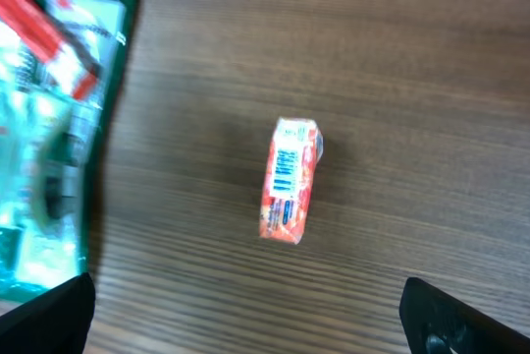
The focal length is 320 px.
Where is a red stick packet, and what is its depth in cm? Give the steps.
Pixel: (296, 138)
Edge pixels: (278, 240), (301, 119)
Size in the image = √((301 − 278)² + (240 − 119)²) = 123 px
Real size ≈ 7.2 cm
Distance = focal length × real size / size in the image = 320 × 7.2 / 123 = 18.7 cm
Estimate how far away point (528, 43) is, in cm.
21.3
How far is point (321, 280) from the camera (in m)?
0.24
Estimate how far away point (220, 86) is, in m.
0.25
